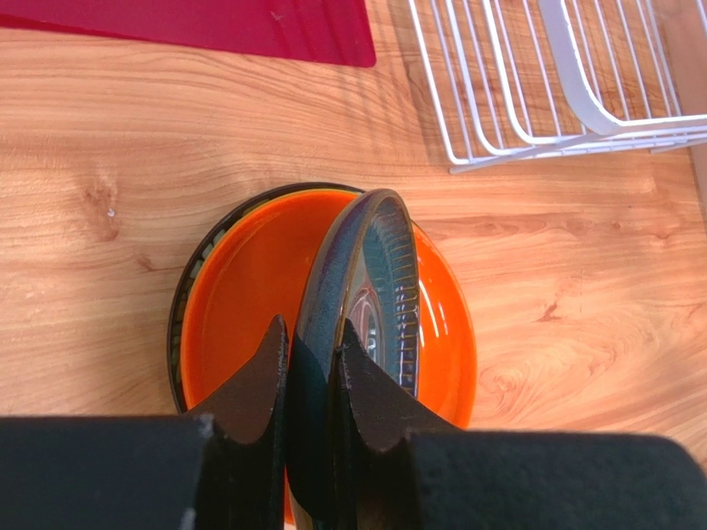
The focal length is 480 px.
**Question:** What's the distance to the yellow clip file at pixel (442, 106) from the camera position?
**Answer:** I can't spot any yellow clip file.

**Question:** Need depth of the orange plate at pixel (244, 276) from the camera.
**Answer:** 20.7 centimeters

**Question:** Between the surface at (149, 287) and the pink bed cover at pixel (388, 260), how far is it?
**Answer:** This photo doesn't show any pink bed cover.

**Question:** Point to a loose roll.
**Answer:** I don't see a loose roll.

